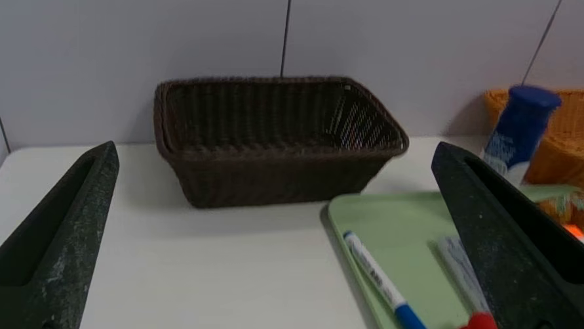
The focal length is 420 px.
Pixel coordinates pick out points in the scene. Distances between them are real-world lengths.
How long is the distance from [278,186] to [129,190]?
0.196m

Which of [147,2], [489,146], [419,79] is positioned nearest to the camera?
[147,2]

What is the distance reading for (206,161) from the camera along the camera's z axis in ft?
1.435

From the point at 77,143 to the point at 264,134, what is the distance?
0.923ft

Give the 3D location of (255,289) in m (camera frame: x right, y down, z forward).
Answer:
(-0.038, 0.127, 0.431)

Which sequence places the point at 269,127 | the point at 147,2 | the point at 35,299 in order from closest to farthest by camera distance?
the point at 35,299 < the point at 147,2 < the point at 269,127

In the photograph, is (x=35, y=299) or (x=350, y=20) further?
(x=350, y=20)

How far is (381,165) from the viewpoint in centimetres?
51.0

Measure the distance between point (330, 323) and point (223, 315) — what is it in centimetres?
10.2

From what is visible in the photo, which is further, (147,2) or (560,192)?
(560,192)

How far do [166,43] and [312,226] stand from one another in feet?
1.006

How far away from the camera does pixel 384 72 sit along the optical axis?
0.656 m

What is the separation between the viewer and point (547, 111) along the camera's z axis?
1.695ft

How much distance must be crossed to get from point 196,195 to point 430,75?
1.349ft

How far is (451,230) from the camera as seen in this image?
0.544 m

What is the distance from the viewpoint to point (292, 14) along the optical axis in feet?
1.869

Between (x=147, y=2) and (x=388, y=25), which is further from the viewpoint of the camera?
(x=388, y=25)

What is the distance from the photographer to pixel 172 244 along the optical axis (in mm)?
464

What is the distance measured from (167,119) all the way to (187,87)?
8.1cm

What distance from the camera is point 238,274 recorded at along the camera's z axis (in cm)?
44.2

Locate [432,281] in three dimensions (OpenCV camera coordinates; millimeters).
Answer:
(147, 124, 470)

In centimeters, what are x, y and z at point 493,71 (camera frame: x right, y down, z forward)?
(31.1, -14.5, 70.3)

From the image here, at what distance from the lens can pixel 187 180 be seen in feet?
1.532
